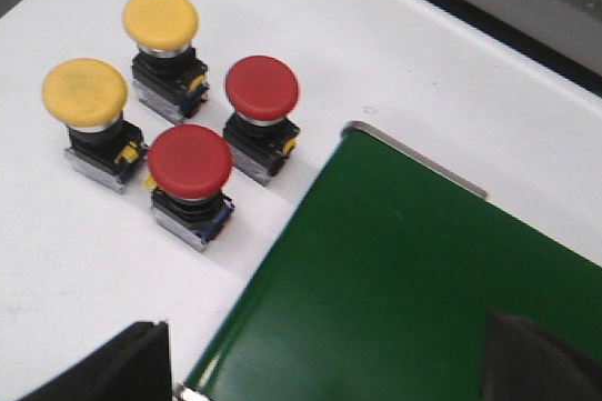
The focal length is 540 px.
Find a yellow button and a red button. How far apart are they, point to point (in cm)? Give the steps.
Yellow button: at (84, 91), depth ≈ 25.9 cm
Red button: at (262, 86), depth ≈ 27.6 cm
Gap in the image plane ≈ 8.2 cm
Depth gap = 27.6 - 25.9 = 1.7 cm
Distance = √(gap in the image plane² + depth gap²) = √(8.2² + 1.7²) = 8.4 cm
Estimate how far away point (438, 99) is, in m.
0.39
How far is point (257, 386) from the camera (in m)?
0.22
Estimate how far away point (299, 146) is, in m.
0.35
